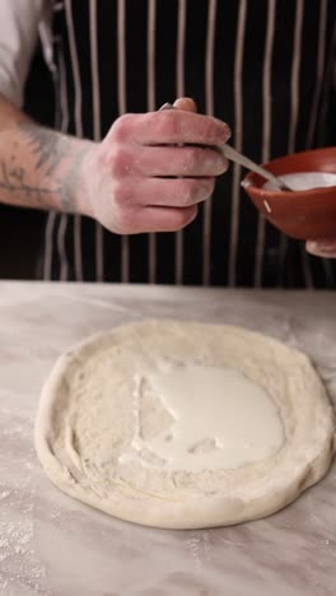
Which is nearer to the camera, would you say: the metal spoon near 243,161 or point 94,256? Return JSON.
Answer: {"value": "metal spoon near 243,161"}
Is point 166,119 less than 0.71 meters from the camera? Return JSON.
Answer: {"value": false}
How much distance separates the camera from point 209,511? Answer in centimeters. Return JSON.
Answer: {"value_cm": 88.1}
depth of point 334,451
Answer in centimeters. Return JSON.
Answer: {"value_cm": 95.4}
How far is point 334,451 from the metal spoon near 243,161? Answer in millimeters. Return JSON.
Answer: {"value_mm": 255}
